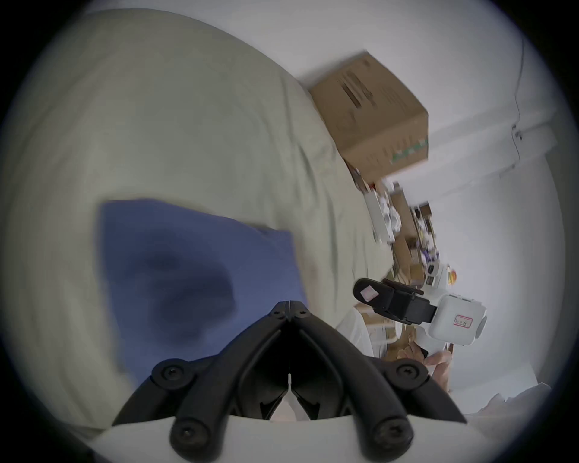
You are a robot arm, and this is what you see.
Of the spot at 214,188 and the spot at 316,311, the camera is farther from the spot at 316,311.
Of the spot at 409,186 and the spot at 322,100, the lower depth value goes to the spot at 322,100.
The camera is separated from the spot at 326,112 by 0.80 metres.
